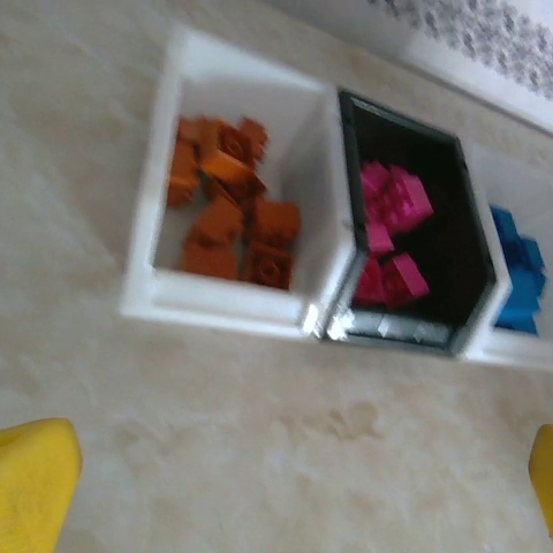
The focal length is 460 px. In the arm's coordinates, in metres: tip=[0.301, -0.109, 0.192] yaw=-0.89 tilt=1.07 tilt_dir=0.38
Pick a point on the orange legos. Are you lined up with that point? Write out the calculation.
Orange legos: pixel (228, 225)
Going straight down, the gripper lands at: (135, 504)
Gap right in the picture ~ 0.022 m
Gap up in the picture ~ 0.160 m
Picture right, in the arm's axes = (cos(yaw), sin(yaw)) = (cos(-0.89), sin(-0.89)) = (0.629, -0.777)
Picture up, in the arm's axes = (-sin(yaw), cos(yaw)) = (0.777, 0.629)
Move = gap right * picture right + gap up * picture up = 0.022 * (0.629, -0.777) + 0.160 * (0.777, 0.629) = (0.138, 0.084) m
Target = tip + move = (0.301, -0.109) + (0.138, 0.084) = (0.439, -0.025) m
Distance to move = sqrt(0.138**2 + 0.084**2) = 0.162 m
Lined up (within 0.02 m)? 0.162 >= 0.02, so no
